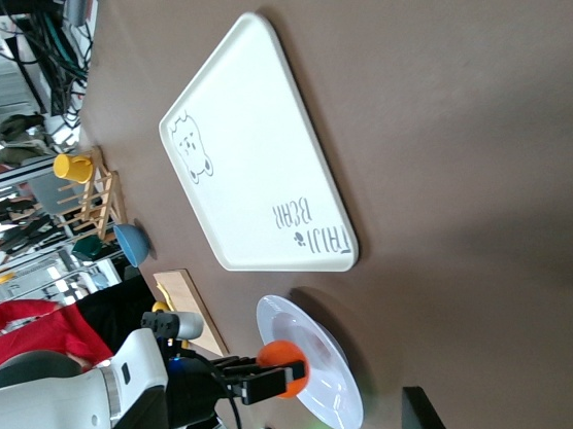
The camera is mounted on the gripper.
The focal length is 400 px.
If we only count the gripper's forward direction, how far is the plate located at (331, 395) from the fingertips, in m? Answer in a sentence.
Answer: For the fingertips to be even with the plate located at (331, 395), the arm must advance 0.382 m.
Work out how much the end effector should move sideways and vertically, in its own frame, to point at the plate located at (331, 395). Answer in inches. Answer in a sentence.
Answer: The alignment correction needed for the plate located at (331, 395) in the gripper's own frame is 1.7 in right and 7.7 in down.
